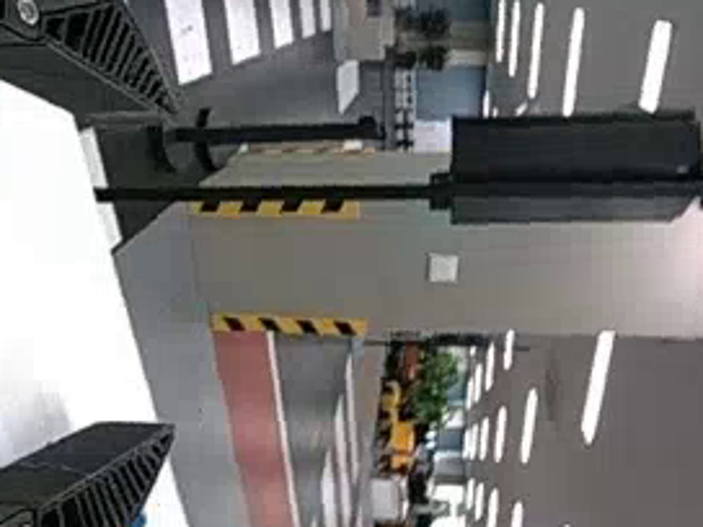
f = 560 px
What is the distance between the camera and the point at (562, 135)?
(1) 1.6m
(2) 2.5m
1
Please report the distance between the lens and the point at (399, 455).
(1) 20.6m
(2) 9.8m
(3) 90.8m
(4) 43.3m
2
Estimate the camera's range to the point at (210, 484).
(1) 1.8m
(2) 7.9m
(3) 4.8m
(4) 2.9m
4
